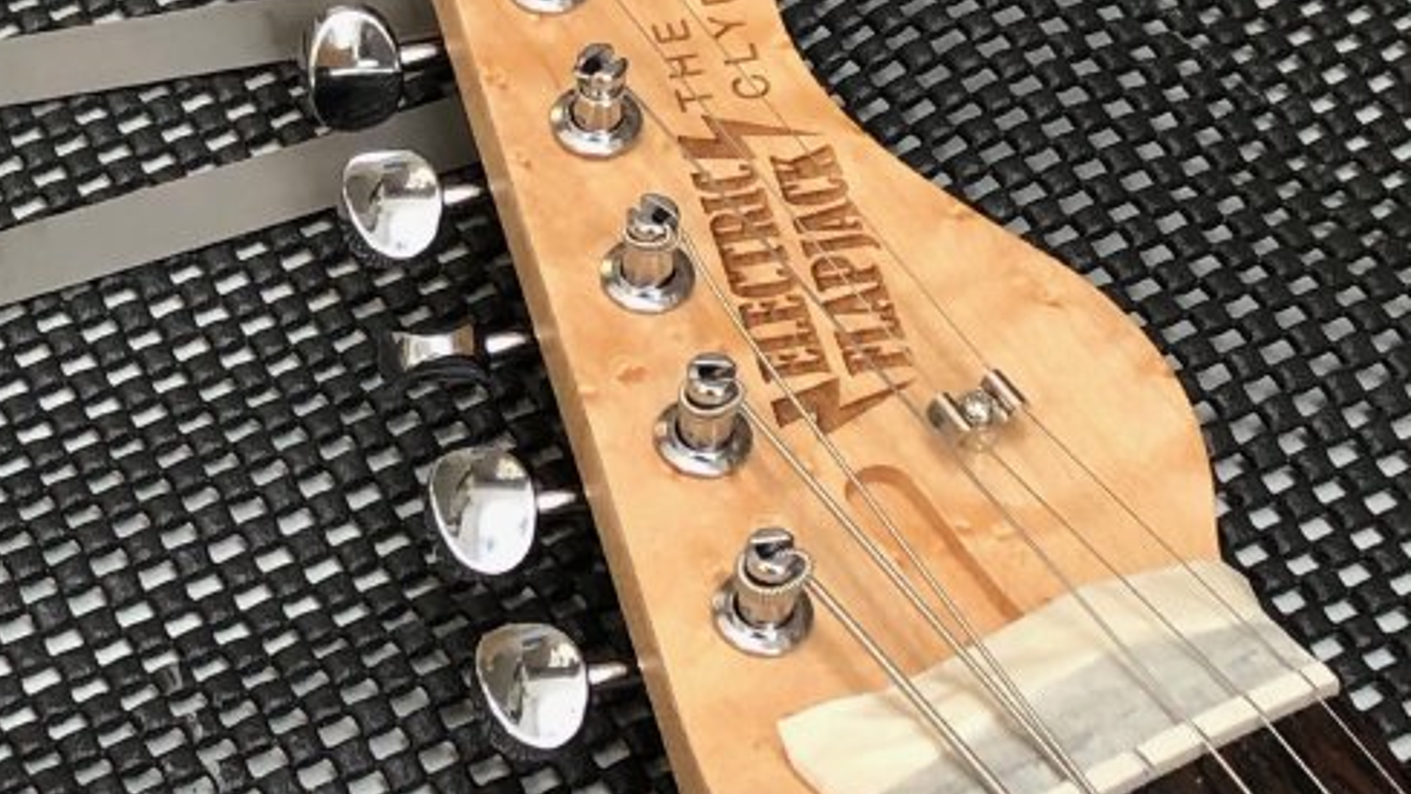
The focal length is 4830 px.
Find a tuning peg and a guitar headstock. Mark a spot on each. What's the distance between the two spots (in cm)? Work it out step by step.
Tuning peg: pixel (489, 509), depth ≈ 59.1 cm
Guitar headstock: pixel (768, 293), depth ≈ 60.0 cm
Offset across the image ≈ 4.4 cm
Depth offset = 60.0 − 59.1 = 0.9 cm
Total distance = √(offset across the image² + depth offset²) = √(4.4² + 0.9²) = 4.5 cm
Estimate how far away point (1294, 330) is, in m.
0.62
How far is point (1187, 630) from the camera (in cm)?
56.4
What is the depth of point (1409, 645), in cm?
59.5
